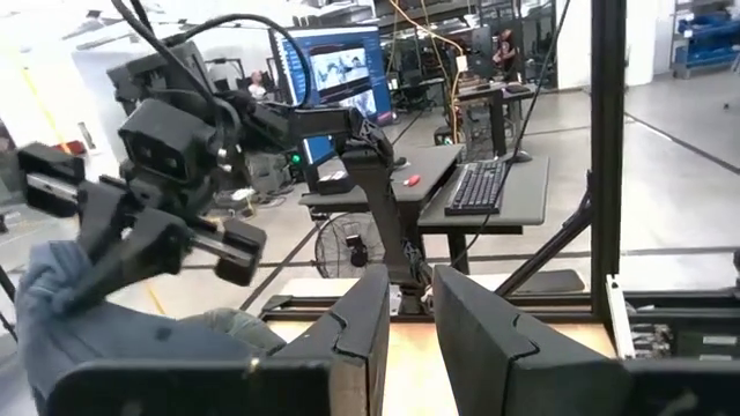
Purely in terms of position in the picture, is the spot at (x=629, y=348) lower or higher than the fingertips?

lower

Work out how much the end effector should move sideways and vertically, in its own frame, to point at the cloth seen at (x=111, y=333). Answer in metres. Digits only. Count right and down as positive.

[-0.171, 0.093]

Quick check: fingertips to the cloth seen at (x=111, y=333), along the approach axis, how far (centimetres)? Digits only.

9.2

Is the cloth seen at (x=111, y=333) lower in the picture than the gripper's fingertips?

yes

